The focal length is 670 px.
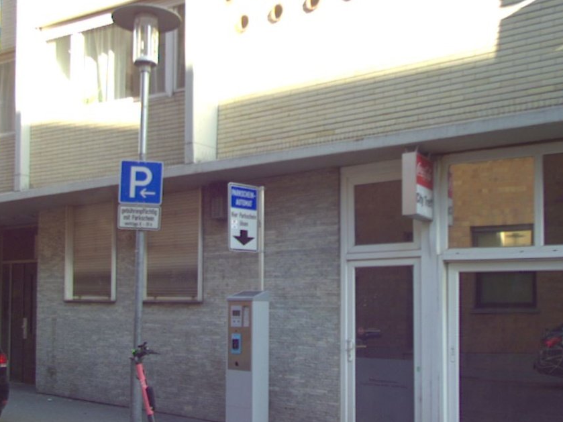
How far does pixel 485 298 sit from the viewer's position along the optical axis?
6853 millimetres

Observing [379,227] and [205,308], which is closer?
[379,227]

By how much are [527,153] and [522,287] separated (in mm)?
1263

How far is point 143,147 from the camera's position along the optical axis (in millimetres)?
9440

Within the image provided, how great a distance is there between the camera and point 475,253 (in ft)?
22.6

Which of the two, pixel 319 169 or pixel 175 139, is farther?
pixel 175 139

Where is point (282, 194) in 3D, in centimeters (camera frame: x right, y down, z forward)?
(0, -18, 802)

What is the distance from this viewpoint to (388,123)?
289 inches

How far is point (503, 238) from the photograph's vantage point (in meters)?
6.80

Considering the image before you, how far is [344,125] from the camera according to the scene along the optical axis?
7623mm

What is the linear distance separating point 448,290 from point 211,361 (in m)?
3.26

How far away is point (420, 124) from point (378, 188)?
82 centimetres

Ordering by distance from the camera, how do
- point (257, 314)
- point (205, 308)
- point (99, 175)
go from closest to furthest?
point (257, 314) → point (205, 308) → point (99, 175)

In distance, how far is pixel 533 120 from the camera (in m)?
6.15

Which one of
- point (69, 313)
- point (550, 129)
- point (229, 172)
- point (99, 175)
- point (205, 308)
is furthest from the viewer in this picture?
point (69, 313)

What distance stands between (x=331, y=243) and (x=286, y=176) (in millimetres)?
991

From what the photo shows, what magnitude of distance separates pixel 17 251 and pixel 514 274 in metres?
11.1

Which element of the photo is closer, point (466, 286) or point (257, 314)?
point (466, 286)

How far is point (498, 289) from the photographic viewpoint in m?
6.77

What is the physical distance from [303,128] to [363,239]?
57.2 inches

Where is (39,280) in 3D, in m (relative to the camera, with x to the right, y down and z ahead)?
(-4.58, 1.27, 12.33)

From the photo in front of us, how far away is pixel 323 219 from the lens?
7742 mm

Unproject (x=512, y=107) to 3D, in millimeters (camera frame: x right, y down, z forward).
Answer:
(2173, -939, 6645)
